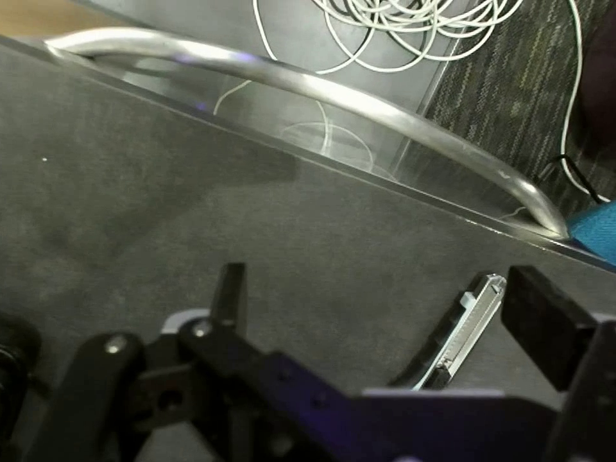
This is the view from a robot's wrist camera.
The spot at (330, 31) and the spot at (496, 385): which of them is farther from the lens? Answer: spot at (330, 31)
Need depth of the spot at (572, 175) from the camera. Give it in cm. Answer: 143.0
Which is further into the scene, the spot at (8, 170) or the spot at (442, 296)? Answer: spot at (442, 296)
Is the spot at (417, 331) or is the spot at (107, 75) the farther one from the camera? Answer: spot at (417, 331)
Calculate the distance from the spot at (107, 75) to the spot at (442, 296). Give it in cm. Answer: 34.1
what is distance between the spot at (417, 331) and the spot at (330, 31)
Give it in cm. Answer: 97.8
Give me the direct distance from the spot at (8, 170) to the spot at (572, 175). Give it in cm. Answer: 148.2
